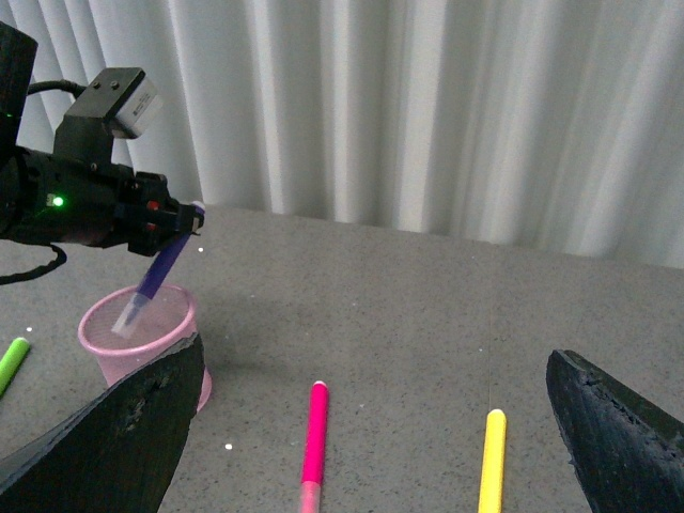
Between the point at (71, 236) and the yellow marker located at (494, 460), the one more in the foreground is the point at (71, 236).
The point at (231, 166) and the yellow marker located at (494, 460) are 60 centimeters apart.
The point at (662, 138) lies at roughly 54 centimeters from the camera.
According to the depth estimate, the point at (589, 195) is 59 centimeters from the camera.
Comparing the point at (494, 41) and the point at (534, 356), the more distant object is the point at (494, 41).
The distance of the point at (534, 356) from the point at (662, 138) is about 35 centimeters.
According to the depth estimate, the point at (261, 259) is 60 centimeters from the camera.
